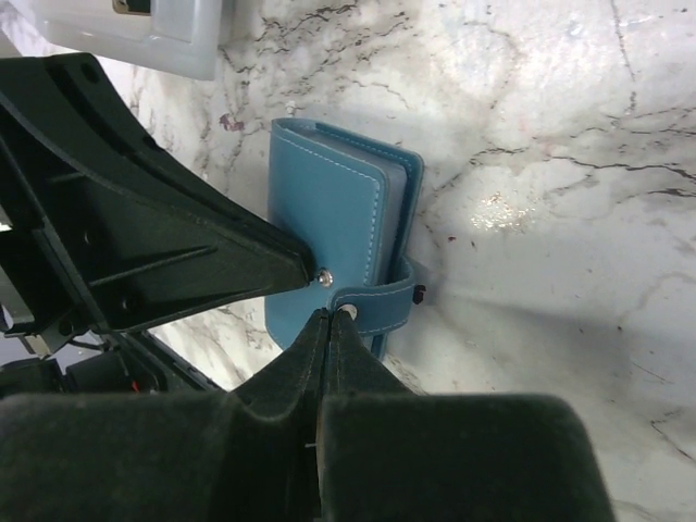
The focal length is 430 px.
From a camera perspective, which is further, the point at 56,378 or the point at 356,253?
the point at 56,378

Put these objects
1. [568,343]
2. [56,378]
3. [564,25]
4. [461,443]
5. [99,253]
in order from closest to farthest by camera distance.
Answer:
[461,443] → [564,25] → [568,343] → [99,253] → [56,378]

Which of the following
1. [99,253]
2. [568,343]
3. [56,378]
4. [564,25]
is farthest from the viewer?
[56,378]

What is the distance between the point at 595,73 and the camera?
4.48 inches

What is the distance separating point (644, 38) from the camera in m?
0.10

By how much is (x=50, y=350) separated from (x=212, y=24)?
14.7 centimetres

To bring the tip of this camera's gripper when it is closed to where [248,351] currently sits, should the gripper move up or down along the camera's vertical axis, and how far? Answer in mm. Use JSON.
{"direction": "down", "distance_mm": 43}

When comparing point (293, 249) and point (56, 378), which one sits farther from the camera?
point (56, 378)

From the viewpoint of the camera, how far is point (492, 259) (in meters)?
0.15

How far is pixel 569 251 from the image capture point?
131 mm

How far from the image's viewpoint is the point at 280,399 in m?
0.07

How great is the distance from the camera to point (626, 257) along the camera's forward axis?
0.12 m

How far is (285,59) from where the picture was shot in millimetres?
196

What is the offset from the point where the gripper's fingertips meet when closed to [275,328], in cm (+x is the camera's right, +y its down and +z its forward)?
(-3.1, 1.2, 5.9)

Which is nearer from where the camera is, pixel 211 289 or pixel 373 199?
pixel 373 199

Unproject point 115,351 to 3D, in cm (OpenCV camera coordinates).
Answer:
(-28.2, 10.5, 50.5)

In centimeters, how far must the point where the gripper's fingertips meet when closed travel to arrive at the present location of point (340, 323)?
2.1

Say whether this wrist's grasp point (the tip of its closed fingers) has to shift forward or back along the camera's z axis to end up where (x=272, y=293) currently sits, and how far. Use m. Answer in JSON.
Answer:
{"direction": "forward", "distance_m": 0.021}

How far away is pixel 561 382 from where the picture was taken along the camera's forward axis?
0.474 ft

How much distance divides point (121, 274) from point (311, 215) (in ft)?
0.25

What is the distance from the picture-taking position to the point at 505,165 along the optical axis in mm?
138

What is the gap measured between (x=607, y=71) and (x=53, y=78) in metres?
0.18

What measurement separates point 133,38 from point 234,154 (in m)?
0.08

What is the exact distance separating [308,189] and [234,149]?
0.10 meters

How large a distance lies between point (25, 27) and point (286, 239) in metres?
0.52

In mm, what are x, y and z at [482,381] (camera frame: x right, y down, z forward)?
(51, 46, 167)

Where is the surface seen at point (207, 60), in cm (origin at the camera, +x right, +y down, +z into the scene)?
(-6.5, -9.2, 19.0)
